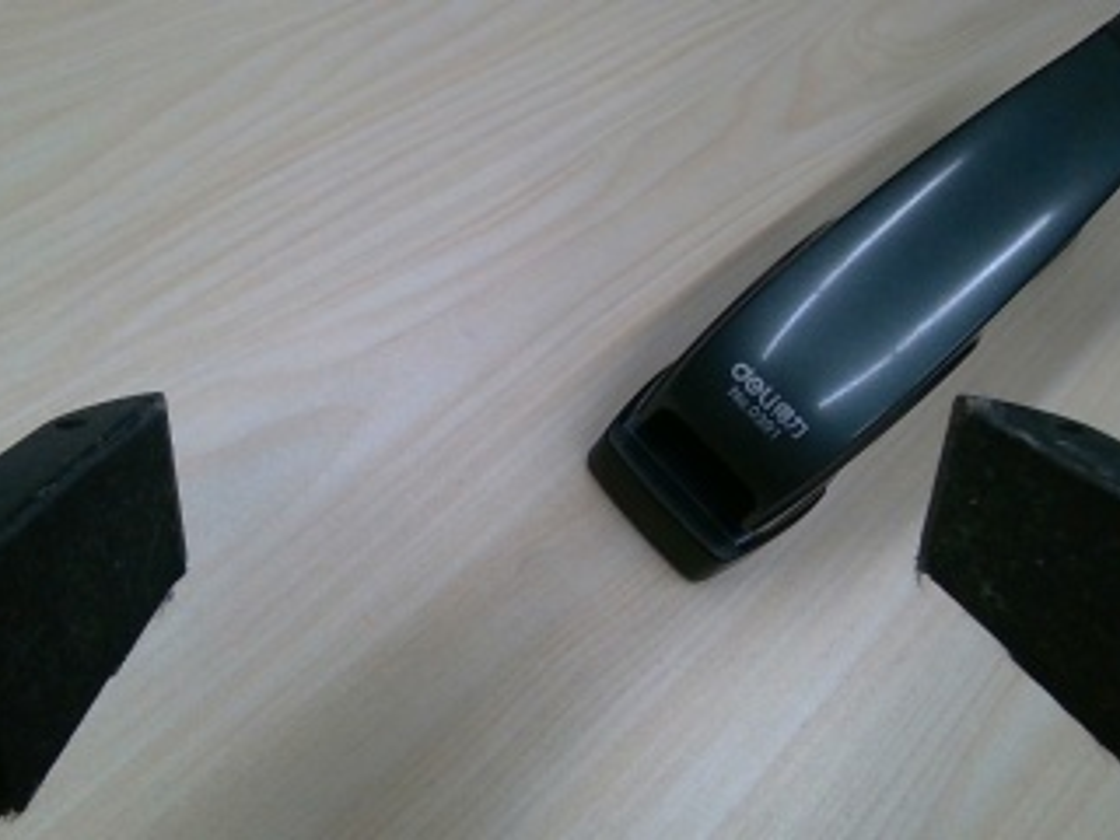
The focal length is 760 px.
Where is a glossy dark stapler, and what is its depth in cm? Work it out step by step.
Position in the image: (876, 316)
Edge pixels: (868, 193), (990, 318)
Size in pixels = √((990 - 868)² + (318 - 193)²) = 175 px
Real size ≈ 4.0 cm
Depth = focal length × real size / size in pixels = 760 × 4.0 / 175 = 17.4 cm
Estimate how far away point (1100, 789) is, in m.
0.188
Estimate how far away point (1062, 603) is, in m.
0.074
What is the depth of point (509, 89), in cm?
26.9
